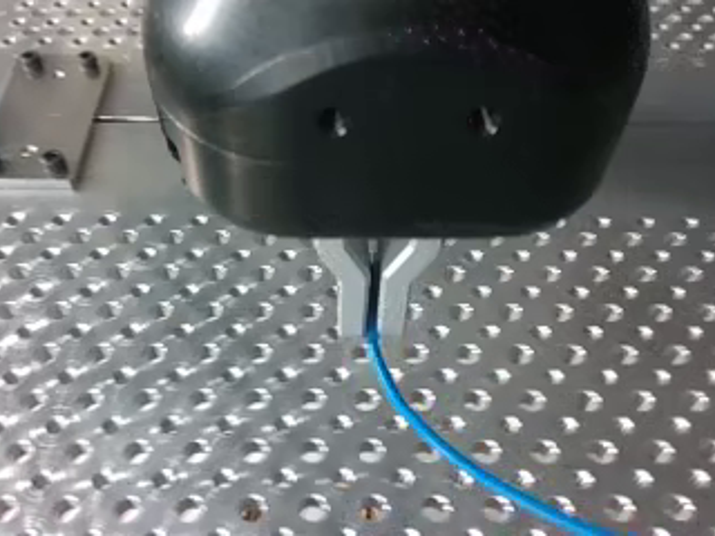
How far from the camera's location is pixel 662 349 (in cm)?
27.0

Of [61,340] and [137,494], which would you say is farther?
[61,340]

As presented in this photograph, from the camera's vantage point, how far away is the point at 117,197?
0.307m

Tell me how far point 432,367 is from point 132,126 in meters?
0.196

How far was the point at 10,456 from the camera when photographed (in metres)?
0.225

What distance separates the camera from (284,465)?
0.230 meters

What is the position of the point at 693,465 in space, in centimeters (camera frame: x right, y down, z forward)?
(11.6, 6.8, 23.9)

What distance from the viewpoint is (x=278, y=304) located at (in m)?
0.273

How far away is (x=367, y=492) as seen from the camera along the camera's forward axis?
226 millimetres

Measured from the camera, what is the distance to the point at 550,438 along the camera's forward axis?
24.2cm

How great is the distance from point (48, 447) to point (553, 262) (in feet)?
0.695

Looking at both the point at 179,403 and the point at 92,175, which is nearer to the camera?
the point at 179,403

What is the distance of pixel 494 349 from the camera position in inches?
10.44

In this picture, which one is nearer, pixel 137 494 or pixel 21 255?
pixel 137 494

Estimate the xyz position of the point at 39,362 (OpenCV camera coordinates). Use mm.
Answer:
(-120, 36, 250)

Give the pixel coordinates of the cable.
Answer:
[418,425]

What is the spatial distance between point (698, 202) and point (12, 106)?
0.335 metres

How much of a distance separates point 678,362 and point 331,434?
5.37 inches
